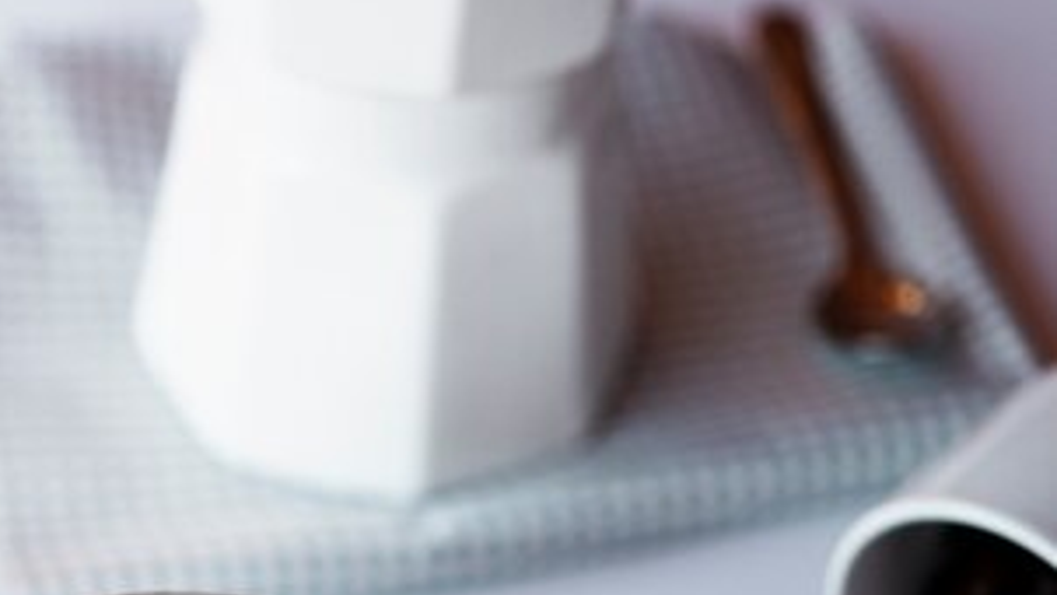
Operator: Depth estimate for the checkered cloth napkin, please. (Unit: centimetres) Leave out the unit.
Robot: 84.9
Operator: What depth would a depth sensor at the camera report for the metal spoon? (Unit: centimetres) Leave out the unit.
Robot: 90.9
